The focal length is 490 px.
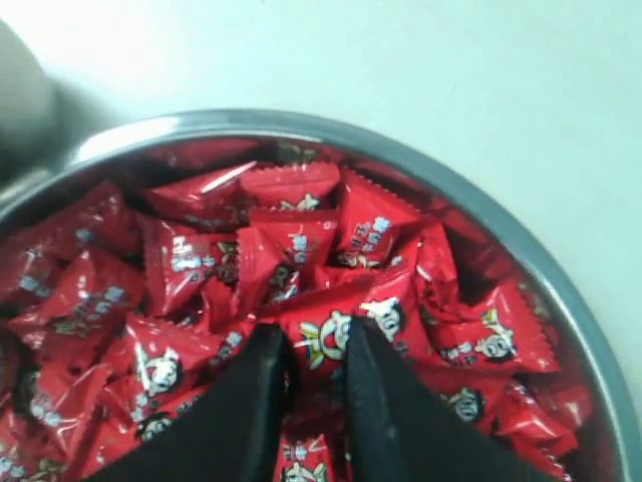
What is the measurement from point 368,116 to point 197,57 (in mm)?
70

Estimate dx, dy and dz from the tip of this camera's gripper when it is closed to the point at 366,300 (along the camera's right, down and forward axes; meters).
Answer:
(0.015, -0.007, 0.031)

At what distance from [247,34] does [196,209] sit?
76mm

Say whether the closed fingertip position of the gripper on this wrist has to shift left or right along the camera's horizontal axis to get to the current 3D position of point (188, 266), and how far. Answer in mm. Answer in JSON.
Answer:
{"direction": "left", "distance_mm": 43}

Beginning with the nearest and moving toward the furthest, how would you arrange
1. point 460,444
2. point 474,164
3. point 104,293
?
point 460,444
point 104,293
point 474,164

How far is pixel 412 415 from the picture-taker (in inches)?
3.04

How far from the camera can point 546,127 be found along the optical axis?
0.626 ft

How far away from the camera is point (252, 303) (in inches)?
5.89

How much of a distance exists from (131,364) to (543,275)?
0.419 feet

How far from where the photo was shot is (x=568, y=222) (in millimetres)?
187

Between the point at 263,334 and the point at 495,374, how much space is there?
3.56 inches

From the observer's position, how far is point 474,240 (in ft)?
0.525

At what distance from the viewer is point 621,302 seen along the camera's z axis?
184mm

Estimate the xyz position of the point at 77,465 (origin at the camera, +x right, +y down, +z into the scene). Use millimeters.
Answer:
(-76, 77, 156)

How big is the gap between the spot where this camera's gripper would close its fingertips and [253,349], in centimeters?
2.6

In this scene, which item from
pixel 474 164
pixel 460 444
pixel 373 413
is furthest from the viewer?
pixel 474 164

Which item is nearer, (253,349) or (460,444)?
(460,444)

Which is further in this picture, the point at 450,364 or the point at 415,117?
the point at 415,117

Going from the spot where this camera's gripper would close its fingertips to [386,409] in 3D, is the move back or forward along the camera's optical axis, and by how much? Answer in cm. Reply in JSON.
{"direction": "back", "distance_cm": 3.7}

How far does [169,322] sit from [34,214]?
5.1cm

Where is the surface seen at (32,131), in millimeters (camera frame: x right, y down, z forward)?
(-91, -28, 159)

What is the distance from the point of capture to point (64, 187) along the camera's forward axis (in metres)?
0.148

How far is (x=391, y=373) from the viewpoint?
0.091 metres

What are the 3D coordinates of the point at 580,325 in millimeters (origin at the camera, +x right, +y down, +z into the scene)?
(76, 31, 145)

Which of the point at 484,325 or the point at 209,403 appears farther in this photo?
the point at 484,325

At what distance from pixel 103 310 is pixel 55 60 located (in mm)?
102

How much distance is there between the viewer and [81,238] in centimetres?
15.0
